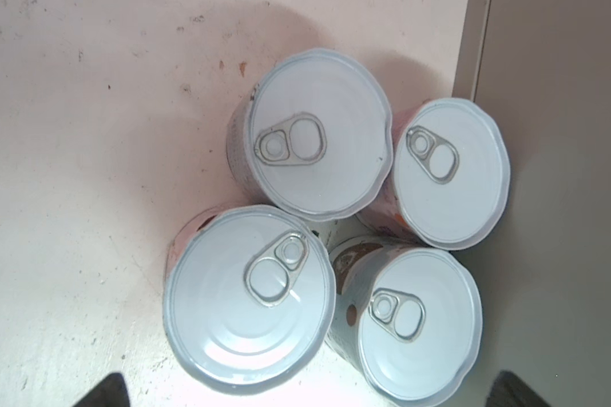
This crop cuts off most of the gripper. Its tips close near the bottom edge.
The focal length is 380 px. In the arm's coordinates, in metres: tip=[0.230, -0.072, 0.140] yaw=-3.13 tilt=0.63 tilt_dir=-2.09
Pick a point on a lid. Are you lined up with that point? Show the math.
Lid: pixel (247, 312)
Where the gripper would land if it went straight down: (242, 319)
Error right in the picture ≈ 0.002 m
Error up in the picture ≈ 0.002 m
Picture right, in the arm's axes = (cos(yaw), sin(yaw)) = (cos(-3.13), sin(-3.13)) = (-1.000, -0.012)
Picture up, in the arm's axes = (-sin(yaw), cos(yaw)) = (0.012, -1.000)
Move = error right × picture right + error up × picture up = 0.002 × (-1.000, -0.012) + 0.002 × (0.012, -1.000) = (-0.002, -0.002) m
Target = tip + move = (0.230, -0.072) + (-0.002, -0.002) = (0.228, -0.074) m
Length of the move = √((-0.002)² + (-0.002)²) = 0.003 m
Lined up (within 0.02 m)? 0.003 < 0.02, so yes
